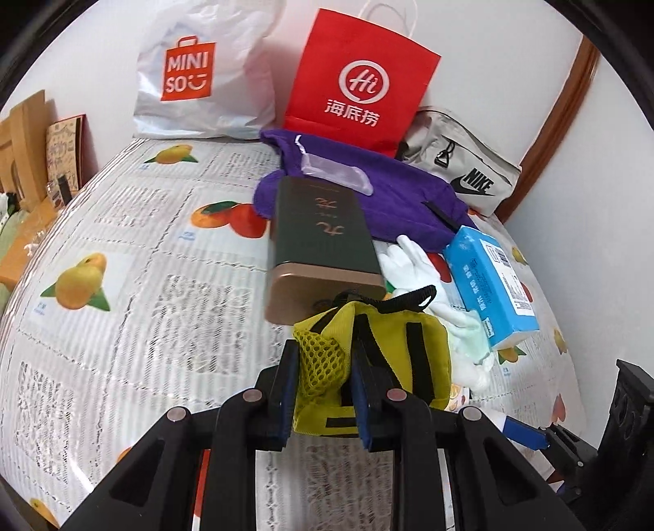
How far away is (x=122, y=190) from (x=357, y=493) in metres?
0.389

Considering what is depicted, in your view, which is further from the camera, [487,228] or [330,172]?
[487,228]

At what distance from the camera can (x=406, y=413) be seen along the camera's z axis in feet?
0.223

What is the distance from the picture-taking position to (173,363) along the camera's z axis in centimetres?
14.7

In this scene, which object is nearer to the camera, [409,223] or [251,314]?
[251,314]

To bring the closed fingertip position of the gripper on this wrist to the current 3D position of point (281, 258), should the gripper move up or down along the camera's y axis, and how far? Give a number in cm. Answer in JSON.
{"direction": "up", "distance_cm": 5.1}

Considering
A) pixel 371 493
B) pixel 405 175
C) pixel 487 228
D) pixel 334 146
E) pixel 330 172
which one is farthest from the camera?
pixel 487 228

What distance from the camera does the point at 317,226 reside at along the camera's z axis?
0.182 metres

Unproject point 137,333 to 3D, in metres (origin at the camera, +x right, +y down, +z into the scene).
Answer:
(-0.138, 0.037, 0.147)

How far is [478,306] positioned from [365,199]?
0.211 m

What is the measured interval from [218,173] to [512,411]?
0.476 m

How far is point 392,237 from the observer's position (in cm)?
29.1

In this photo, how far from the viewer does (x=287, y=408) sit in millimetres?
78

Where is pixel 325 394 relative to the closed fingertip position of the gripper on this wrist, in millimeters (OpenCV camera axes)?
(1, 16, -22)

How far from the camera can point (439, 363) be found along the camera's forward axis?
13.6 centimetres

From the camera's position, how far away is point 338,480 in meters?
0.133

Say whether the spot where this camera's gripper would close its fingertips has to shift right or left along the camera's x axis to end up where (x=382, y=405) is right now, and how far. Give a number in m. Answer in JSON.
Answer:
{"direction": "right", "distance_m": 0.020}

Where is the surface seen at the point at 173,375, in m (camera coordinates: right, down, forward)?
(-0.102, 0.063, 0.142)

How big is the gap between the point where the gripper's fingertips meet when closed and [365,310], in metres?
0.031

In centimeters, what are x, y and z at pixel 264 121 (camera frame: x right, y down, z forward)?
(-10.1, -28.3, 36.2)

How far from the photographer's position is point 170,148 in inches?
11.76

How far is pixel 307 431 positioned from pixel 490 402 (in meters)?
0.224

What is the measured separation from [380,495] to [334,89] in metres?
0.529

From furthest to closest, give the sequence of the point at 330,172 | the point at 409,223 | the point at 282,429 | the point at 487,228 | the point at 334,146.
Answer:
1. the point at 487,228
2. the point at 334,146
3. the point at 330,172
4. the point at 409,223
5. the point at 282,429

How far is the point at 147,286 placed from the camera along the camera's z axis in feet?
0.562

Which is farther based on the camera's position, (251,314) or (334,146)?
(334,146)

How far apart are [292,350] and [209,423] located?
1.95 inches
